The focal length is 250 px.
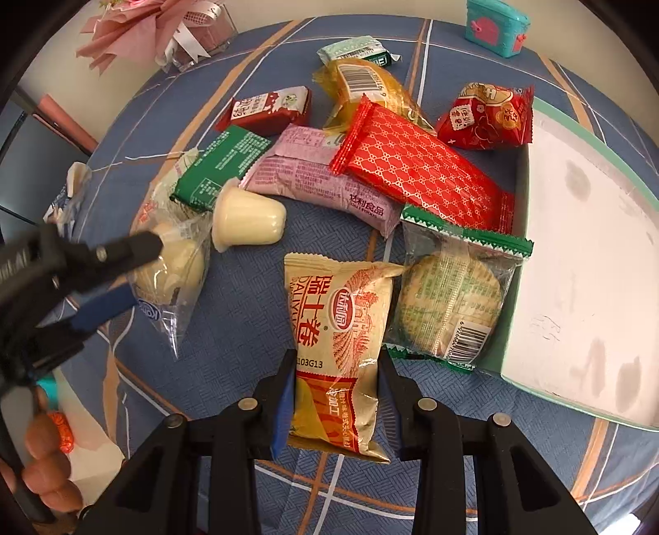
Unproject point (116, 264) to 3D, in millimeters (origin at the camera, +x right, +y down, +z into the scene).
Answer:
(-95, -11, 80)

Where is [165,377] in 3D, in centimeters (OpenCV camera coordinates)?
(-12.7, 6.6, 15.3)

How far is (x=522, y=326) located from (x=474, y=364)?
42 millimetres

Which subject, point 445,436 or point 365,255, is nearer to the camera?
point 445,436

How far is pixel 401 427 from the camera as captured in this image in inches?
2.68

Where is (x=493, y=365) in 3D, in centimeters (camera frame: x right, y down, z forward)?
(7.5, 3.6, 9.9)

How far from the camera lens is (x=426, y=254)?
110 millimetres

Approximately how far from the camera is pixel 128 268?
87 millimetres

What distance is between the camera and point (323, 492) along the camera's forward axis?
11.8 cm

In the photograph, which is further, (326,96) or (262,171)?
(326,96)

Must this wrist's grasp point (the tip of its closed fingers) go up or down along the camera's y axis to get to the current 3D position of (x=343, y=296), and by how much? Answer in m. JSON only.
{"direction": "up", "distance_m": 0.034}

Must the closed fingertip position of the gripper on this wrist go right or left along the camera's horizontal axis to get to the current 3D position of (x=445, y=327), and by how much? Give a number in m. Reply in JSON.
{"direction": "right", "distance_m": 0.049}

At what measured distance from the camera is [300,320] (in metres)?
0.104

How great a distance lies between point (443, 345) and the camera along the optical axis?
10.7 cm

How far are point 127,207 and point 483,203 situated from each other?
1.093ft

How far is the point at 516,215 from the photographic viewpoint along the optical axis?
0.121 meters

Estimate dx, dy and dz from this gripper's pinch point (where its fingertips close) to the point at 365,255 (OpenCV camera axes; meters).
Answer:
(0.017, -0.056, 0.016)

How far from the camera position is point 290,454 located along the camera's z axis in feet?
0.415

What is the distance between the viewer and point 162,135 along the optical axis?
0.221m

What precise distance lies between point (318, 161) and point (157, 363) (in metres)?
0.183

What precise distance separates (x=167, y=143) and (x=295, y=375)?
29.7 cm

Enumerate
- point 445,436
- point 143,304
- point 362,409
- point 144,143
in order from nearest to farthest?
1. point 445,436
2. point 362,409
3. point 143,304
4. point 144,143

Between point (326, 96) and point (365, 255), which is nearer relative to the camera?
point (365, 255)

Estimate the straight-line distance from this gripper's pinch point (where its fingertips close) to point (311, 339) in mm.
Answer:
35

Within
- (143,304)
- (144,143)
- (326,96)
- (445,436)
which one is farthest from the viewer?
(144,143)

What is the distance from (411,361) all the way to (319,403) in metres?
0.060

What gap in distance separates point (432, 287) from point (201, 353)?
14.8 cm
